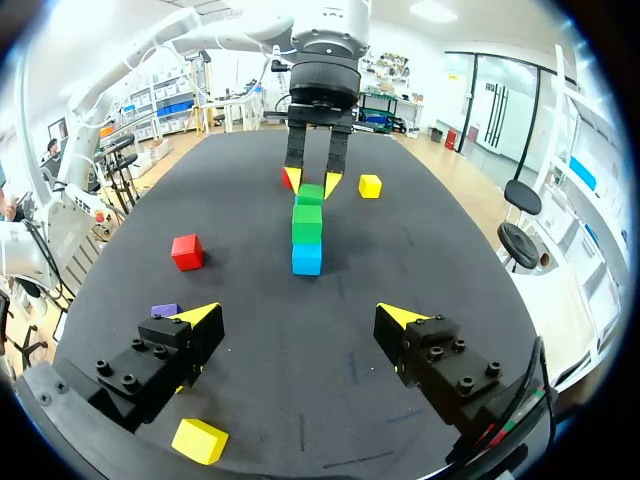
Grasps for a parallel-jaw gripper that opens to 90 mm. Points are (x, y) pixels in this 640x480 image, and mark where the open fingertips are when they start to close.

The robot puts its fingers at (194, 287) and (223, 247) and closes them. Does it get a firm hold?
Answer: No

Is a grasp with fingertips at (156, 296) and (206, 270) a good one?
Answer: No

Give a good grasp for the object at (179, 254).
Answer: [[171, 260], [210, 254]]

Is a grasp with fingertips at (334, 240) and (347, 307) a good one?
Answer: No

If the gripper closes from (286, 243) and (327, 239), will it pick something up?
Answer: Yes

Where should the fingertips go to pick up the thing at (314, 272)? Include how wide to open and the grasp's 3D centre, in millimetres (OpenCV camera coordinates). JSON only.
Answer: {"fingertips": [[283, 241], [330, 242]], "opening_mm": 50, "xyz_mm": [1, 10, 229]}

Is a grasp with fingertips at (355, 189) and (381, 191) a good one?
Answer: Yes

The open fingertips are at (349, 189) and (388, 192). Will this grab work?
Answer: Yes

